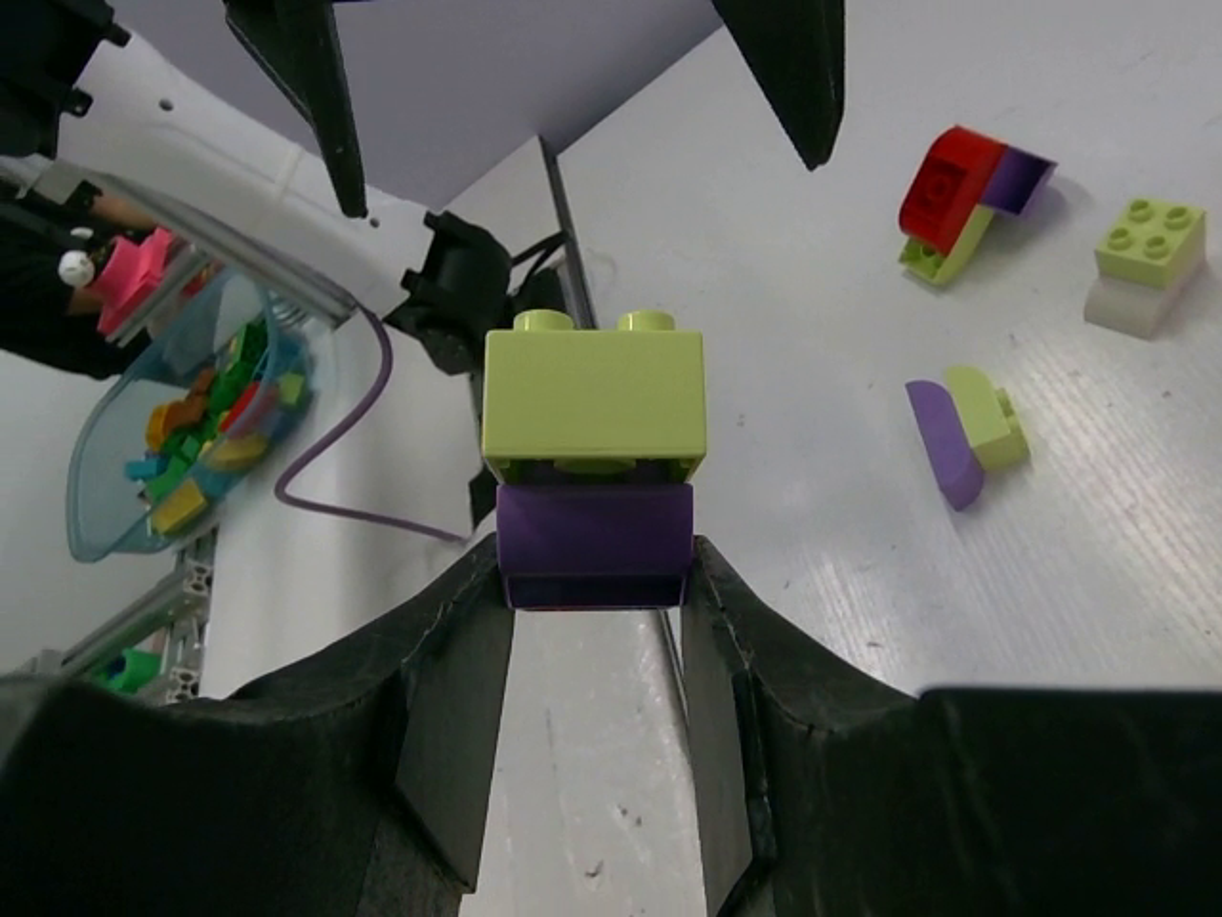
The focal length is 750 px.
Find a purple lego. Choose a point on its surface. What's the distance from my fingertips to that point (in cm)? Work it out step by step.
Where the fingertips would meet: at (599, 547), depth ≈ 14.9 cm
Purple lego: at (579, 545), depth ≈ 12.2 cm
Forward = object depth - fingertip depth = 12.2 - 14.9 = -2.7 cm
Right of the fingertips ≈ -0.2 cm
Down from the fingertips ≈ -0.4 cm
Distance = √(forward² + right² + down²) = √((-2.7)² + (-0.2)² + (-0.4)²) = 2.7 cm
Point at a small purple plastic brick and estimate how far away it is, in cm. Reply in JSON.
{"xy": [1020, 172], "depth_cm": 39.0}
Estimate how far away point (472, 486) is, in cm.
61.2
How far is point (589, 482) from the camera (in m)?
0.123
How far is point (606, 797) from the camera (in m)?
0.422
